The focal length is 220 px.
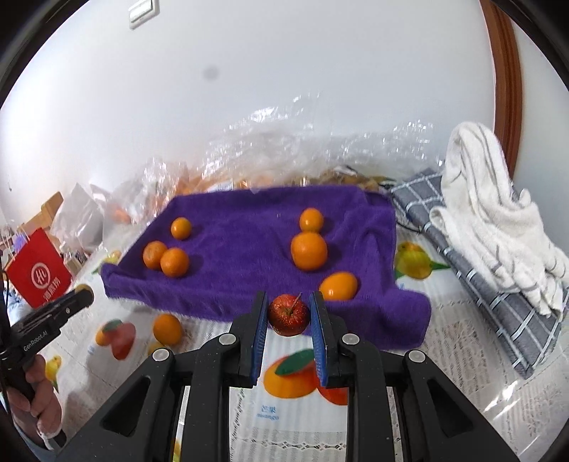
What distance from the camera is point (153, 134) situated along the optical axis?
40.5 centimetres

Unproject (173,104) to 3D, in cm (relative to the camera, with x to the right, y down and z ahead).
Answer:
(-25.2, -29.9, 35.9)

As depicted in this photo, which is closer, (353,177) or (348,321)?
(348,321)

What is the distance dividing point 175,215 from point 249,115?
0.225 m

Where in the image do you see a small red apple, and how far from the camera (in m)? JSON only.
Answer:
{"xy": [288, 314], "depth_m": 0.105}

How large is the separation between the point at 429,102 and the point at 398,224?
0.935 feet

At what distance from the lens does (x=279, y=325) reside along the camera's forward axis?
0.343 ft

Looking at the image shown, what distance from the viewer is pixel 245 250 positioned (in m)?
0.279

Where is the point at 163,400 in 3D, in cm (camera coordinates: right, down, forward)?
(-3.8, 4.8, 4.5)

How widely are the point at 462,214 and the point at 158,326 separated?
356mm

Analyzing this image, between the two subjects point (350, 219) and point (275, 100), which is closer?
point (350, 219)

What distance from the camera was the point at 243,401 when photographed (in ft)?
0.466

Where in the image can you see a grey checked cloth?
(498, 302)

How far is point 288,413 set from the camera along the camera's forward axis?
0.132 m

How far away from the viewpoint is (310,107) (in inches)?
11.50

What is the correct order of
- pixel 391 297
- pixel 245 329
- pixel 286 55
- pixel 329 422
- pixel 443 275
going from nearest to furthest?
pixel 245 329 < pixel 329 422 < pixel 391 297 < pixel 443 275 < pixel 286 55

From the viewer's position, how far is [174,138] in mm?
411

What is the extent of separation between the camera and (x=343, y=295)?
0.602ft

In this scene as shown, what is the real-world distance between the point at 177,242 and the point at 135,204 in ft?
0.576

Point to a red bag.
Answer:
[37,273]

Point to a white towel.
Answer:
(490, 213)
